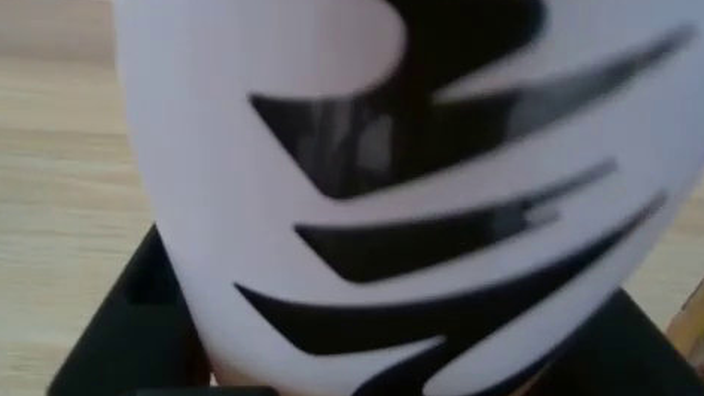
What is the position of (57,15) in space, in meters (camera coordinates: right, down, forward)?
(-0.255, -0.158, 0.406)

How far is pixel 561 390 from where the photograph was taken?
7.7 centimetres

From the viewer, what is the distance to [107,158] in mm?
265

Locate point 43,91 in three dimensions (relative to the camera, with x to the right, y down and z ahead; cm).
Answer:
(-20.4, -7.1, 31.2)

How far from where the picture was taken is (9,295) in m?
0.193

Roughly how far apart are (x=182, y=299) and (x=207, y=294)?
0.064ft

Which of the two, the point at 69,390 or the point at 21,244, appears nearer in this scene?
the point at 69,390

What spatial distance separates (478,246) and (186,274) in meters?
0.038

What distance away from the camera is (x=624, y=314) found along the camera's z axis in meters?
0.084

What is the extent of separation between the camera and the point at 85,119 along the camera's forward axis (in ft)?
0.959

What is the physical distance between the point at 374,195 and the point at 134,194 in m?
0.225

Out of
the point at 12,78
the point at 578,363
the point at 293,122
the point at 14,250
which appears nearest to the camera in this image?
the point at 293,122

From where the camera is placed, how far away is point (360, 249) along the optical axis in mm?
55

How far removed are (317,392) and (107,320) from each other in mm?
35

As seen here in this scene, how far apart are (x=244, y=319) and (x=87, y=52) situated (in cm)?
36.9

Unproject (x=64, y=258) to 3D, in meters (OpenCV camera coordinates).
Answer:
(-0.126, 0.027, 0.210)

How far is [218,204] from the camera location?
0.054 m

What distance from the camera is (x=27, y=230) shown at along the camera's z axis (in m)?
0.220

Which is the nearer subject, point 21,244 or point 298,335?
point 298,335

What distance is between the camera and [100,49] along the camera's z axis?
364mm

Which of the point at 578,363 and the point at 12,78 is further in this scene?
the point at 12,78

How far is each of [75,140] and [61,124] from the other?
21 mm

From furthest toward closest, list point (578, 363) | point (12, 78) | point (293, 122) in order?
point (12, 78)
point (578, 363)
point (293, 122)
